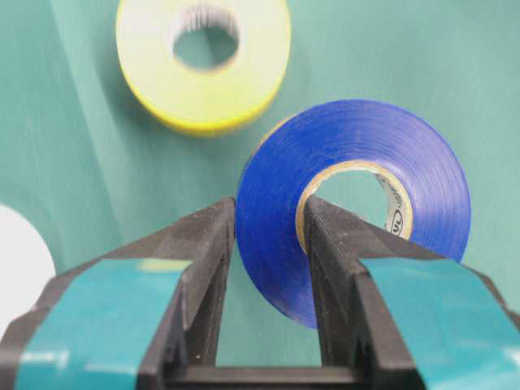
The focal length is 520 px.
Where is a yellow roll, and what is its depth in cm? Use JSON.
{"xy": [205, 103], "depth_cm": 22.4}
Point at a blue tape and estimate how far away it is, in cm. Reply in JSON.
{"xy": [333, 133], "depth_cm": 13.7}
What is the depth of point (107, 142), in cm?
24.0
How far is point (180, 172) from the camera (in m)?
0.24
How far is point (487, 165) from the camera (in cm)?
24.6
